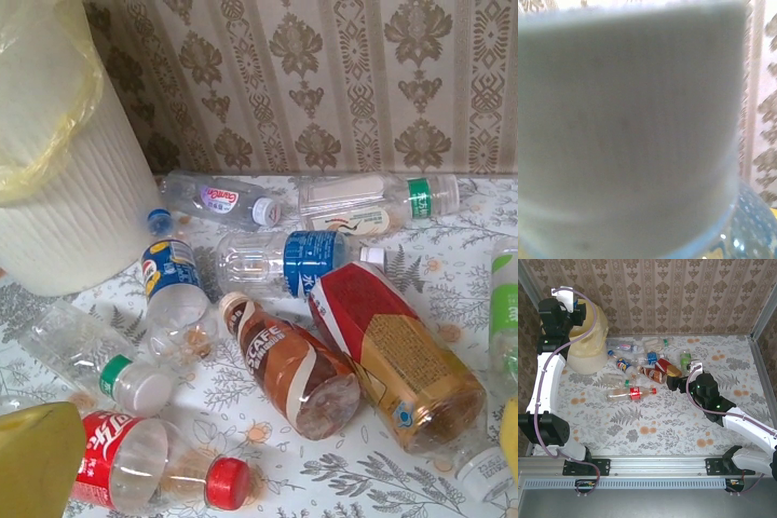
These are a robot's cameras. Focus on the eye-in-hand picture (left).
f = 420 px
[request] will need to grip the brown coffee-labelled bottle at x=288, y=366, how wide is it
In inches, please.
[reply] about 2.1 in
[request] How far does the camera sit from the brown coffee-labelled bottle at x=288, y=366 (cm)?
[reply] about 29.4 cm
